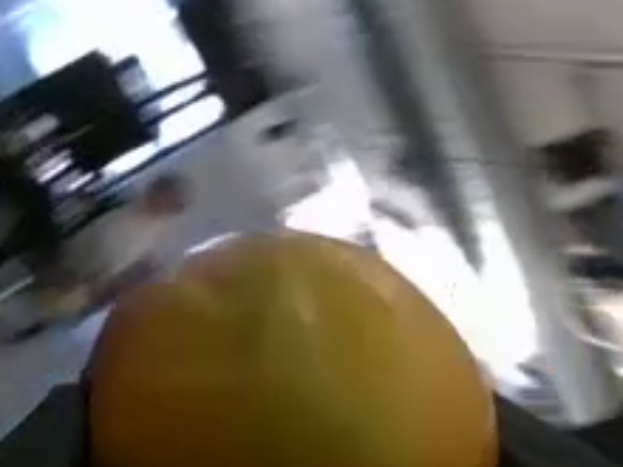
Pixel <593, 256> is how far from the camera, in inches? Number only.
156.6
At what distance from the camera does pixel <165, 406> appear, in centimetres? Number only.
8.3
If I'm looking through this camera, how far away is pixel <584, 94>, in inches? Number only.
145.6
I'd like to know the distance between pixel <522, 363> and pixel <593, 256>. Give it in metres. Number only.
0.914
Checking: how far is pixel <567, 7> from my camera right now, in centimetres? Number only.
350.3
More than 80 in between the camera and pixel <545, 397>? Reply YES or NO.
YES.
